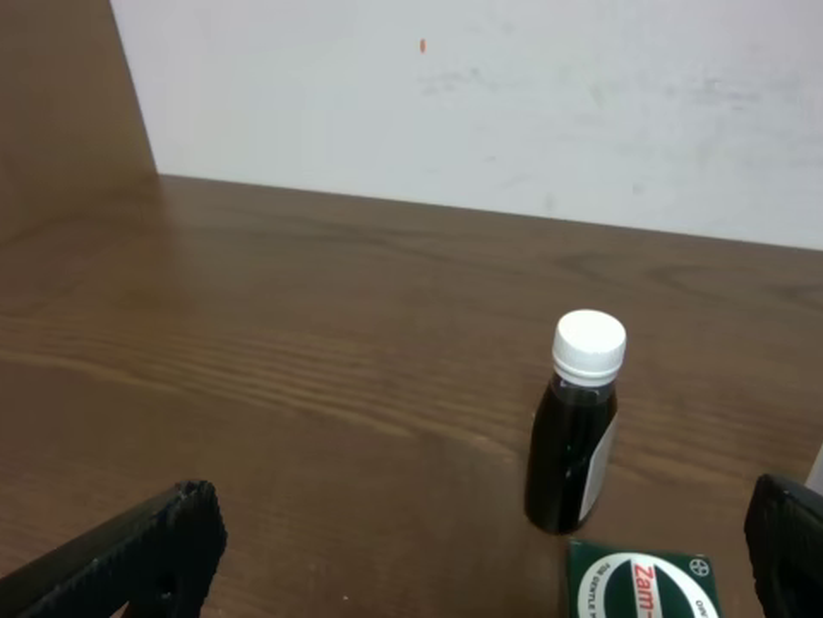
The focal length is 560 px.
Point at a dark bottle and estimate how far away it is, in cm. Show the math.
Position in the image: (576, 412)
Opposite edges: (538, 413), (614, 432)
Size in pixels = √((614 − 538)² + (432 − 413)²) = 78 px
True size ≈ 3.5 cm
Depth = focal length × true size ÷ size in pixels = 560 × 3.5 ÷ 78 = 25.1 cm
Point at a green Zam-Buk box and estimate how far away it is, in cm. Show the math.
Position in the image: (626, 584)
Opposite edges: (566, 579), (712, 579)
Size in pixels = 712 − 566 = 146 px
True size ≈ 6.2 cm
Depth = focal length × true size ÷ size in pixels = 560 × 6.2 ÷ 146 = 23.8 cm
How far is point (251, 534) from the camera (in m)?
0.275
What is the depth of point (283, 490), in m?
0.298
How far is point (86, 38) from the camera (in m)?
0.595
